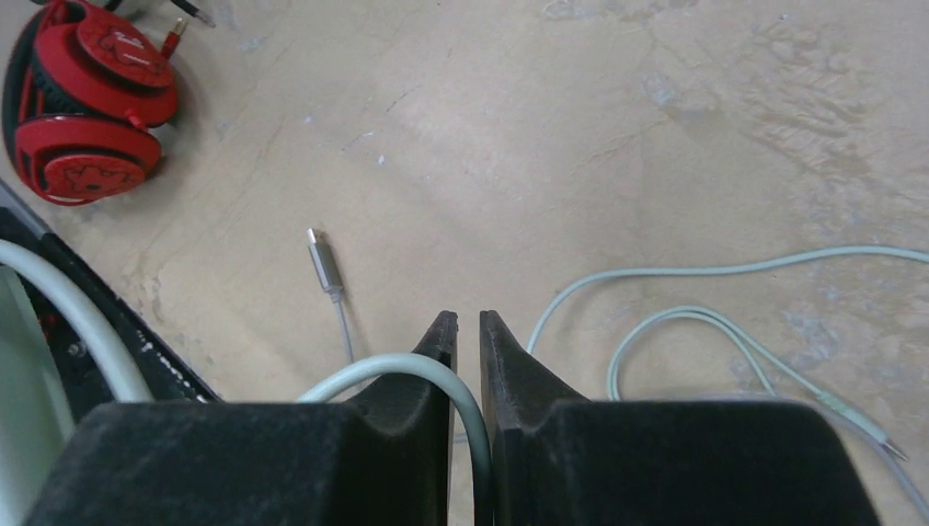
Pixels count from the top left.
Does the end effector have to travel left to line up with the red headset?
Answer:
Yep
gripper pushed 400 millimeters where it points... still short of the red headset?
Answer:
Nope
